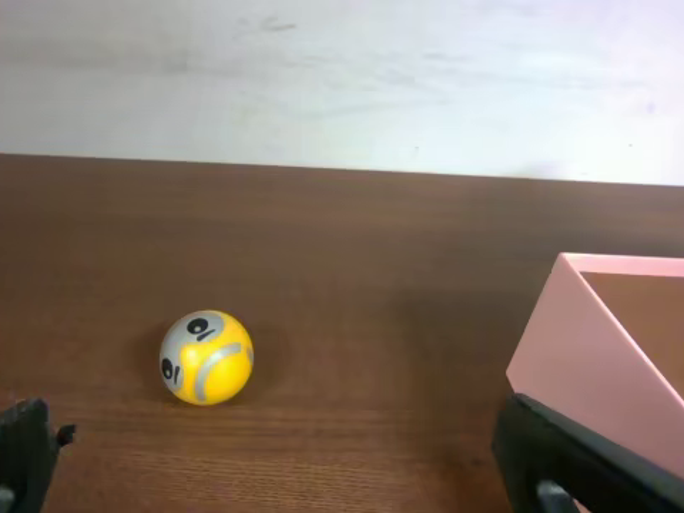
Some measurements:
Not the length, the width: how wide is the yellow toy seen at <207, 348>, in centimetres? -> 5.7
